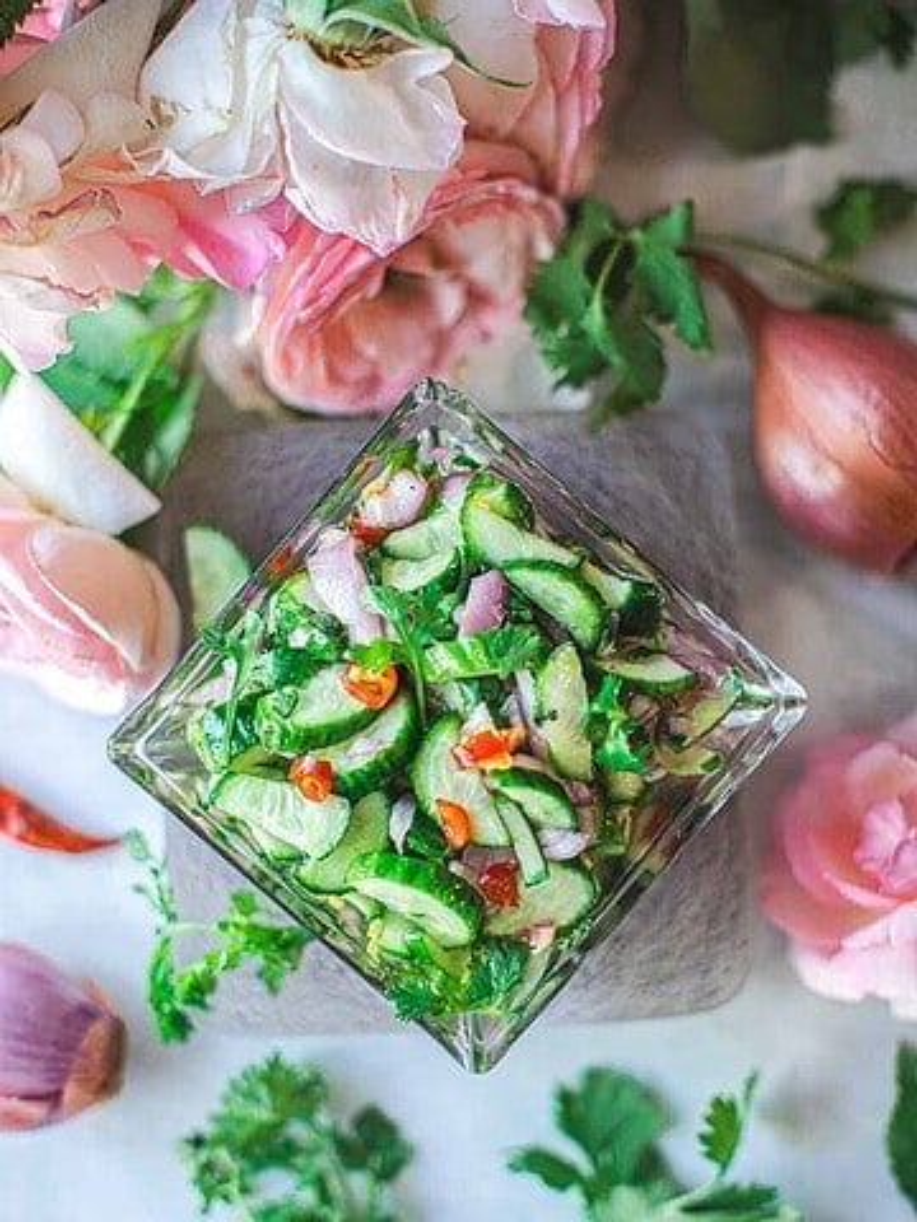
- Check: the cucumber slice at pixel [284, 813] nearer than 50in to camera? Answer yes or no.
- yes
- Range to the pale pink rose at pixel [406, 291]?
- 31.2in
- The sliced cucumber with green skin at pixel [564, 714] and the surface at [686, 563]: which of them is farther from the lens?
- the surface at [686, 563]
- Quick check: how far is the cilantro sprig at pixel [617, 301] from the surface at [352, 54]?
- 6.0in
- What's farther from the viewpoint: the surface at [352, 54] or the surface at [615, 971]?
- the surface at [615, 971]
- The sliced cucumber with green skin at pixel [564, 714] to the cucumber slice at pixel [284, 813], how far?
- 2.5in
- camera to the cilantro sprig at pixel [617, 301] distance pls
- 31.2in
